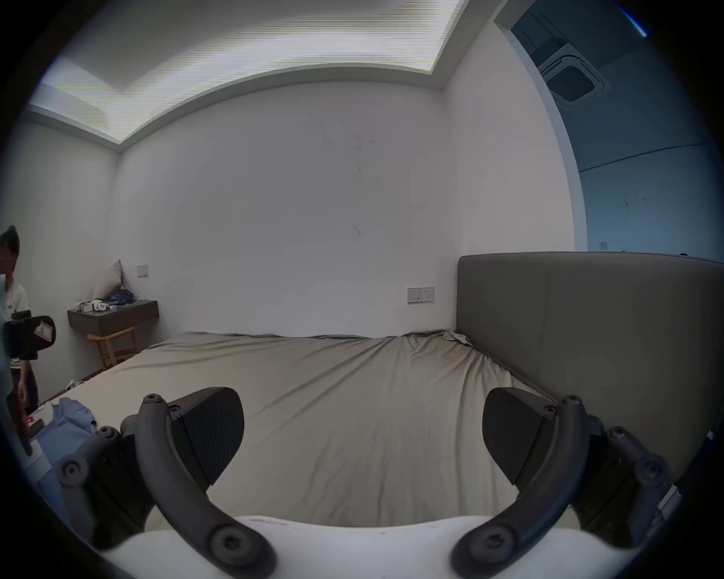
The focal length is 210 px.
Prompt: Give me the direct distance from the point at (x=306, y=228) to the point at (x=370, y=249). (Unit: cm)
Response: 40.6 cm.

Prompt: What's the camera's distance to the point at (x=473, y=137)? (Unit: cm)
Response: 101.7 cm.

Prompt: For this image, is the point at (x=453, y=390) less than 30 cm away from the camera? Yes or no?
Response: No.

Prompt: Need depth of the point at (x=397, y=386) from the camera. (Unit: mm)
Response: 745 mm.

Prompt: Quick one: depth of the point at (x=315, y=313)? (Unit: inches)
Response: 50.9 in.

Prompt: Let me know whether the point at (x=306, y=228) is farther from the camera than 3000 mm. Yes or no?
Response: No.

